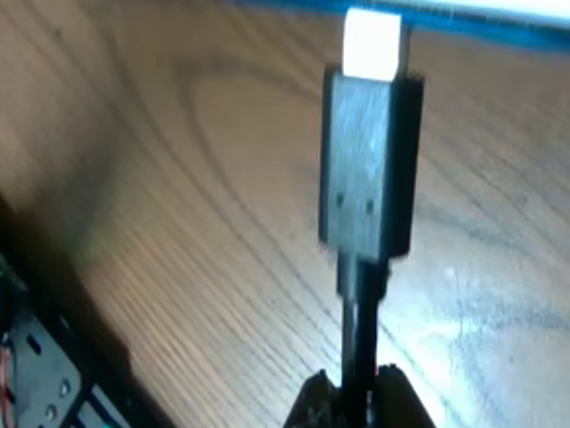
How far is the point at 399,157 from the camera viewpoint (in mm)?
80

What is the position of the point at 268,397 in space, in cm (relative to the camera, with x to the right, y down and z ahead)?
(-0.8, 9.4, 33.1)

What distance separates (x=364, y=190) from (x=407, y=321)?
0.714 feet

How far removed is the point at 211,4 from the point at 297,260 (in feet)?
0.496

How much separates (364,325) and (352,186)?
0.019 meters

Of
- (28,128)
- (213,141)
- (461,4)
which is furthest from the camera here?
(28,128)

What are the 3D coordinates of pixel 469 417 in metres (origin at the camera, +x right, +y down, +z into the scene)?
(0.081, 0.088, 0.272)

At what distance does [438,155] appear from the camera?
280 millimetres

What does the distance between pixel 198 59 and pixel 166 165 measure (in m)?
0.063

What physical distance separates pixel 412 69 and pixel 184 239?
160 millimetres

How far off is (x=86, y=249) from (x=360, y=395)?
352mm

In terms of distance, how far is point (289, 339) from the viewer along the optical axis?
0.324m

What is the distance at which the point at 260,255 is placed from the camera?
33.5cm

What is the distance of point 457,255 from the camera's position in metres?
0.275

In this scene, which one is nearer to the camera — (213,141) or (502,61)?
(502,61)

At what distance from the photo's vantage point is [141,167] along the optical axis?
0.383 meters

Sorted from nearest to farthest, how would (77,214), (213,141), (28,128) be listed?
1. (213,141)
2. (77,214)
3. (28,128)

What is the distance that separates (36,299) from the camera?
0.405 m

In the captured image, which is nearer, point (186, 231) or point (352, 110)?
point (352, 110)

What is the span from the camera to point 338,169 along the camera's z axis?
0.274ft

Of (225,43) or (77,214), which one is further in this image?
(77,214)

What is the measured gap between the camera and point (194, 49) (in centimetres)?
36.1

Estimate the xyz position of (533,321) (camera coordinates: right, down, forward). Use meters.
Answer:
(0.104, 0.045, 0.257)
